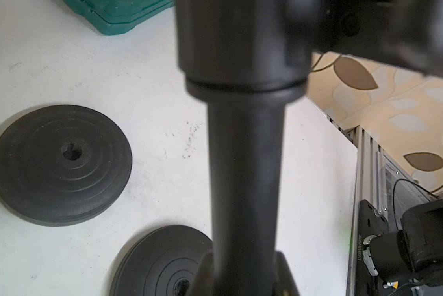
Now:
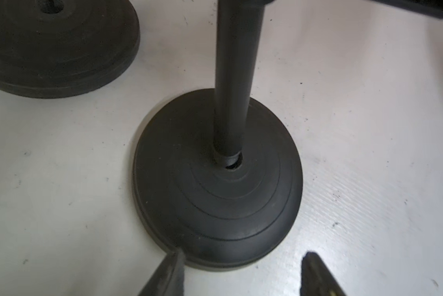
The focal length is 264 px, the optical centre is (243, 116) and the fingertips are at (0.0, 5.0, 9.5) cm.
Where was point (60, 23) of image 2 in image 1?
[78, 170]
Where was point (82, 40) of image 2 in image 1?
[91, 184]
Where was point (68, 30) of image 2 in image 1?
[83, 177]
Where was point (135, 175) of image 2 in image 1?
out of view
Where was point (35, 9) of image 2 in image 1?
[61, 155]
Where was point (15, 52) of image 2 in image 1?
[42, 195]
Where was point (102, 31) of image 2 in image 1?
[106, 175]
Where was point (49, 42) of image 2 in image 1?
[67, 186]
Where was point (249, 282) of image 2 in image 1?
out of view
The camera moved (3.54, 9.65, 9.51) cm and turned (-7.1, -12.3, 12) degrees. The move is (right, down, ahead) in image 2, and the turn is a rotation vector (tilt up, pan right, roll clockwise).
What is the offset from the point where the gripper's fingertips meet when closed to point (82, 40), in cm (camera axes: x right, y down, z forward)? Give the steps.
Same point in image 1: (91, 184)
Lens distortion: small, but non-square pixels can throw off triangulation
Depth ≈ 17.8 cm
Right of the camera ≈ -10.9 cm
Down from the camera ≈ -4.8 cm
From the fingertips = (right, down, depth) − fingertips = (-10.9, -4.8, 17.8) − (0.0, 5.0, 9.5) = (-10.9, -9.8, 8.3) cm
Between the fingers? no
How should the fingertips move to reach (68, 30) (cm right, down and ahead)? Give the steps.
Same point in image 1: (83, 177)
Lens distortion: small, but non-square pixels can throw off triangulation
Depth ≈ 17.6 cm
Right of the camera ≈ -11.7 cm
Down from the camera ≈ -5.4 cm
From the fingertips = (right, down, depth) − fingertips = (-11.7, -5.4, 17.6) − (0.0, 5.0, 9.5) = (-11.7, -10.4, 8.1) cm
Between the fingers? no
